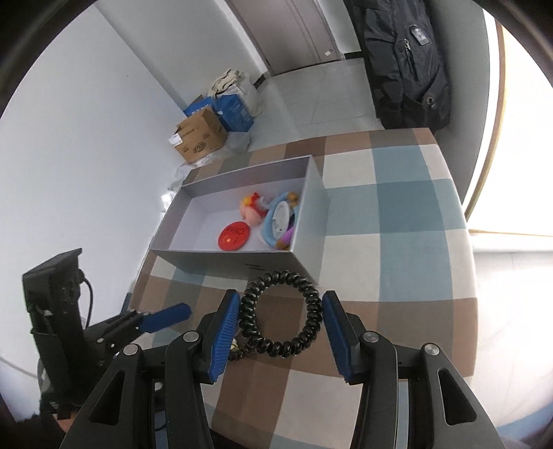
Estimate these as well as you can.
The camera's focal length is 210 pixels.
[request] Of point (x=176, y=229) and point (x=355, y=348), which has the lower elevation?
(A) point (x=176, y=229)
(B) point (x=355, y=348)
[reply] A
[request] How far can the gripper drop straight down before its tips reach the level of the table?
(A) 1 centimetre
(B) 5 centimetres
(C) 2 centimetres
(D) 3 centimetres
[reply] B
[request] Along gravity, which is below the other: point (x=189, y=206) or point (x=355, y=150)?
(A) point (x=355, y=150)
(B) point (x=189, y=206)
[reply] A
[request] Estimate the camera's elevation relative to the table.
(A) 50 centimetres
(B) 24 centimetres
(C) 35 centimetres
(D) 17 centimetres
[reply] D
